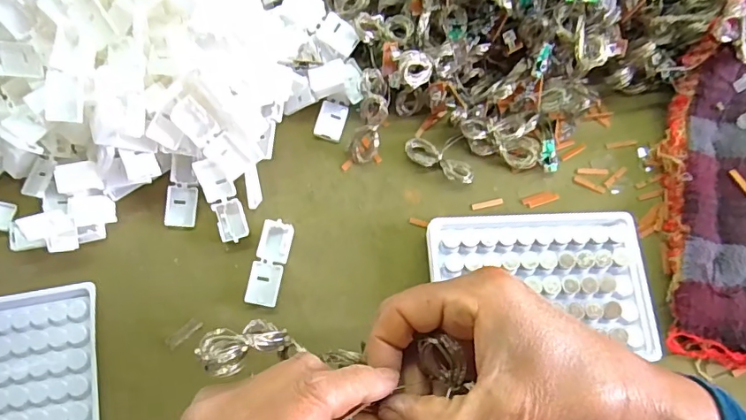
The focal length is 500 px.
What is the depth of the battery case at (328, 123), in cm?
35.6
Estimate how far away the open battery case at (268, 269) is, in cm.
32.1
